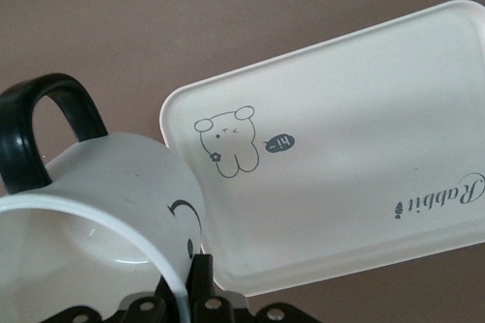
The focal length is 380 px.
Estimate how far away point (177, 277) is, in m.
0.131
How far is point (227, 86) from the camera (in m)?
0.352
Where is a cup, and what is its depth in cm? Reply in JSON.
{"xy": [117, 217], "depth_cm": 12.0}
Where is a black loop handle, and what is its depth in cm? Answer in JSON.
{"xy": [14, 152], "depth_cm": 11.8}
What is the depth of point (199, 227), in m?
0.168
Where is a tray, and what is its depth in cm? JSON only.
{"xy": [356, 152], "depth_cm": 35.0}
